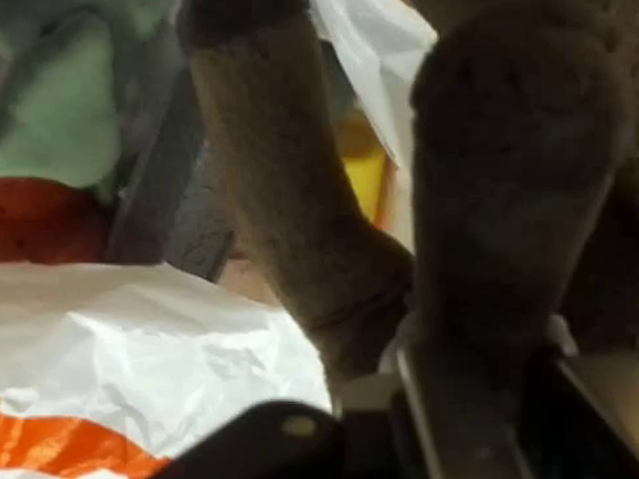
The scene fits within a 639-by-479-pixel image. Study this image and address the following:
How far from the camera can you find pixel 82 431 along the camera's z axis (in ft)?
1.146

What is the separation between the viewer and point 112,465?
0.360 m

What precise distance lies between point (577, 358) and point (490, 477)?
0.146 ft

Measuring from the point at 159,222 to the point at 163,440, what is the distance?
8.5cm

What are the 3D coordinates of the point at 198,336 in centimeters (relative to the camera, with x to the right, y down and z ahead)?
(-4.4, 3.5, 34.9)

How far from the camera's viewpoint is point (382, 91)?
375 mm

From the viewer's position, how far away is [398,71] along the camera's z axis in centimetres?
36.2

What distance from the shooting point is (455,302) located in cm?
13.5

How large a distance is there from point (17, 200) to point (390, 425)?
11.26 inches

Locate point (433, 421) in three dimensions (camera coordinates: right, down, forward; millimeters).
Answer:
(13, 21, 114)

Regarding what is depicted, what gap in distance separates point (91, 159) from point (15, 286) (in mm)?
57

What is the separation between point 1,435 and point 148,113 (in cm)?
13.0

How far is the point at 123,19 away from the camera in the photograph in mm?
328

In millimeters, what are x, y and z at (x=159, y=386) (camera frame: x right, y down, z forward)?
(-59, 54, 354)

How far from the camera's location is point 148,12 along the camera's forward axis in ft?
1.095

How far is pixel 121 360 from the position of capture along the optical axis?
345 millimetres

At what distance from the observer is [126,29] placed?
1.088 feet
